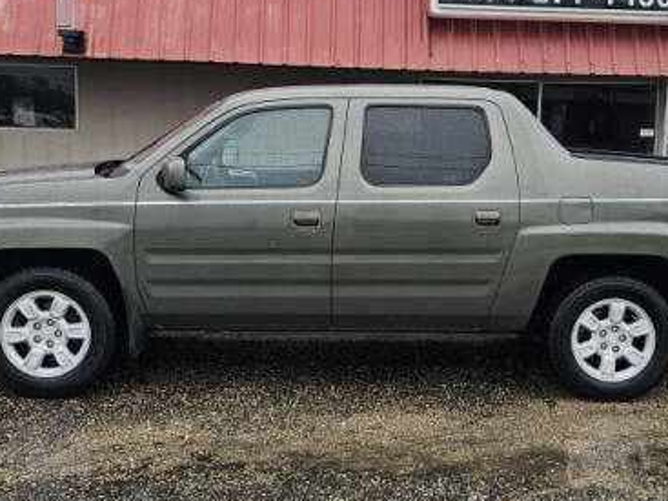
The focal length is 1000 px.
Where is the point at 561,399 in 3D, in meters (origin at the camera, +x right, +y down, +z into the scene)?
(1.33, 0.87, 5.79)

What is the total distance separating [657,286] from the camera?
589 cm

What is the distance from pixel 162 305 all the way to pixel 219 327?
35cm

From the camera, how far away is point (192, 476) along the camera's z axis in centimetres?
465

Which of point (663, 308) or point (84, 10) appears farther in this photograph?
point (84, 10)

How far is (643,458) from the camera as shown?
4.81m

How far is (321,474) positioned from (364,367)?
1.94 meters

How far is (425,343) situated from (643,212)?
2.17 metres

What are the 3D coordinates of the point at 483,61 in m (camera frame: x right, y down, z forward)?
(1.79, -2.27, 11.85)

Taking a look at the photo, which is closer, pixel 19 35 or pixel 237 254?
pixel 237 254

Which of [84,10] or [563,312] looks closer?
[563,312]

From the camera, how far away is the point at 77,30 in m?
11.9

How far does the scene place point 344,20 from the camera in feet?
39.6

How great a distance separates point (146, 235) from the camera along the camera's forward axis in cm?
565

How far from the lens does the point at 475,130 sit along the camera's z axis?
5.73 metres

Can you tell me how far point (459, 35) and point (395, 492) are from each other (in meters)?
8.54

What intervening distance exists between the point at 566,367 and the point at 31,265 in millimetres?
3128

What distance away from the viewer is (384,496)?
4394mm

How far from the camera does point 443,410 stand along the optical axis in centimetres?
562

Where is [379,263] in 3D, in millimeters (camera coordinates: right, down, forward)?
(258, 71, 5633)

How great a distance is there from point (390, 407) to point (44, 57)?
26.7 ft
